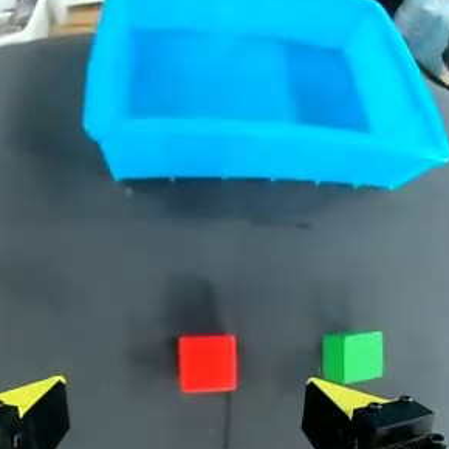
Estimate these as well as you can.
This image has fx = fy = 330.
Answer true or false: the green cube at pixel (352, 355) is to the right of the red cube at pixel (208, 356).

True

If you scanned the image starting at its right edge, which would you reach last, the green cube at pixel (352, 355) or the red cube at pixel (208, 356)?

The red cube

